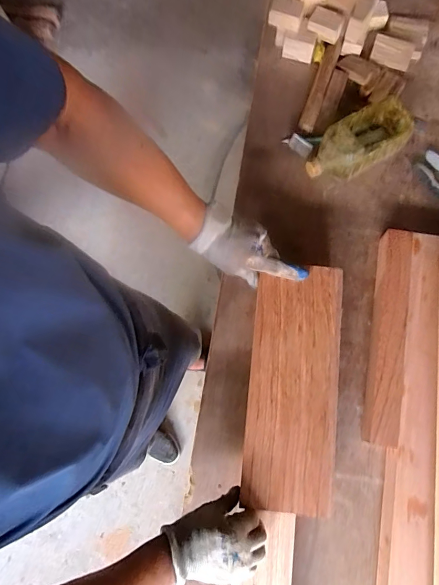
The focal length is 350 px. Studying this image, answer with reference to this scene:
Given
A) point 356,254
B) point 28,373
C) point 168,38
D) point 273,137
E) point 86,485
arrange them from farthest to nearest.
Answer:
point 168,38
point 273,137
point 356,254
point 86,485
point 28,373

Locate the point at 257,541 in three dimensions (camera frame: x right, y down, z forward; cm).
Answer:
(5.1, 33.7, 42.6)

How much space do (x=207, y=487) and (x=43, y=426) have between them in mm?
397

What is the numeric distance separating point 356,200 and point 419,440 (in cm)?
46.1

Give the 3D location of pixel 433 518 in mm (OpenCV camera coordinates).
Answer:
(323, 342, 458)

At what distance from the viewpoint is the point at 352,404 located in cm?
57.9

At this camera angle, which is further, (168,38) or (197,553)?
(168,38)

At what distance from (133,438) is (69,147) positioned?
1.094 feet

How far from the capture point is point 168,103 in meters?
1.880

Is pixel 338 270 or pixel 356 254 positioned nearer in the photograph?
pixel 338 270

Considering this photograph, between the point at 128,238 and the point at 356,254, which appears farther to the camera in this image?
the point at 128,238

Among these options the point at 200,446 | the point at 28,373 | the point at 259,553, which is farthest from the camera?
the point at 200,446

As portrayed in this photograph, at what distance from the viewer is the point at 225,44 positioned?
5.991ft

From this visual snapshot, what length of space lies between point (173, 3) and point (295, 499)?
2285mm

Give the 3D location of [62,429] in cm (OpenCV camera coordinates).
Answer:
(-12.5, 11.3, 27.8)

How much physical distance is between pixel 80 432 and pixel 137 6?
7.478 ft

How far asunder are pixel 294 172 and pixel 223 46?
1.457m

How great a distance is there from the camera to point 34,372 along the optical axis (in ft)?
0.856

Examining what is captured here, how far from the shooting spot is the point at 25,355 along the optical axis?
0.831 ft

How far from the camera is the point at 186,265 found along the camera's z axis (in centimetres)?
145.6

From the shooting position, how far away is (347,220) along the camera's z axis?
26.82 inches

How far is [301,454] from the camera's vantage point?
18.71 inches

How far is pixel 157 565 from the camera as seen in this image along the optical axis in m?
0.389
